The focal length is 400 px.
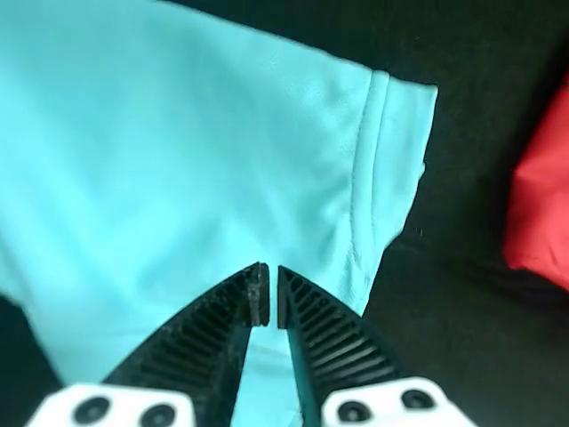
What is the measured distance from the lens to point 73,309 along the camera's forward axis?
180 millimetres

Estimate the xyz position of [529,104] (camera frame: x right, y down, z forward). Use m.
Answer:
(0.117, -0.049, 0.191)

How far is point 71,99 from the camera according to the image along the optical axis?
175mm

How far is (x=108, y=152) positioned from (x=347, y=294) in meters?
0.13

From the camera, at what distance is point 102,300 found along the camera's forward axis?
0.596 feet

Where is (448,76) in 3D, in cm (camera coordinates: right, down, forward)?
(7.7, -6.1, 18.6)

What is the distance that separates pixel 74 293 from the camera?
180mm

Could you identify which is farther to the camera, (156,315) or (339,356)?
(156,315)

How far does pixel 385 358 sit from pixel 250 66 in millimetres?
138

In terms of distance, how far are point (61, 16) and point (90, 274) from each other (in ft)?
0.37

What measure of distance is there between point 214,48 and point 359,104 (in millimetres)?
70

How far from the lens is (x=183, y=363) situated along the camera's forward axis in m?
0.09

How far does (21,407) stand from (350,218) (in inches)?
7.22

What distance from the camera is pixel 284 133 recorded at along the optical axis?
7.10 inches

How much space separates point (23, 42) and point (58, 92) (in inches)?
1.06

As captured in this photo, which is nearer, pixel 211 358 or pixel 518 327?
pixel 211 358

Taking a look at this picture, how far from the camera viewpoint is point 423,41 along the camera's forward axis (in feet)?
0.60

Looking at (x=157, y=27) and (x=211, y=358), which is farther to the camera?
(x=157, y=27)

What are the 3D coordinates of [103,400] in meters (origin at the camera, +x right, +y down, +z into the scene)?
(-0.033, 0.036, 0.075)

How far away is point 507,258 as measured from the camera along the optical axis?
18.2 cm

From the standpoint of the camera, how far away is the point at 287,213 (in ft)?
0.61
